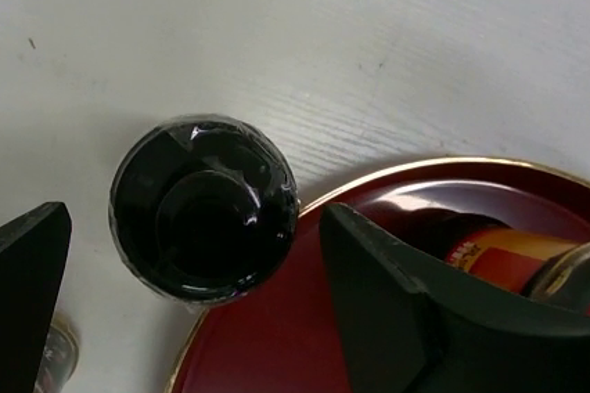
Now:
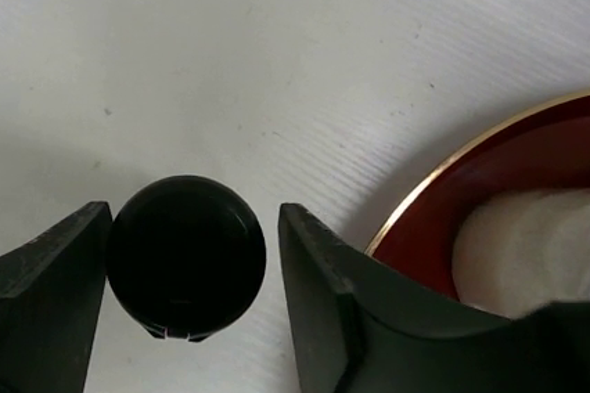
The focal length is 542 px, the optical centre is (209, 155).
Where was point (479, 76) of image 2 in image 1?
hidden
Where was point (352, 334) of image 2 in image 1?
on the gripper
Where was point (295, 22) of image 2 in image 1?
[98, 146]
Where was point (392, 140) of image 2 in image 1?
hidden
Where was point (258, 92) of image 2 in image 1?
[74, 216]
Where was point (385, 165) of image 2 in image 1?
hidden
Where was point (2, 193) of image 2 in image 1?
out of view
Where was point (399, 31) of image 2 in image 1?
hidden
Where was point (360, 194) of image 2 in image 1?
hidden
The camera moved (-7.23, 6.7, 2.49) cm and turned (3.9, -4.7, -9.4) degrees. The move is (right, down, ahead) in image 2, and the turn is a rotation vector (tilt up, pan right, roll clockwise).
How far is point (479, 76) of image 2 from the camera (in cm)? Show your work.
Match in image 1: hidden, so can't triangulate
Estimated depth ≈ 24.4 cm
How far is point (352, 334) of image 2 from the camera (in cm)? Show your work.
Match in image 1: it moves with the camera, so can't triangulate
Estimated depth ≈ 7.8 cm
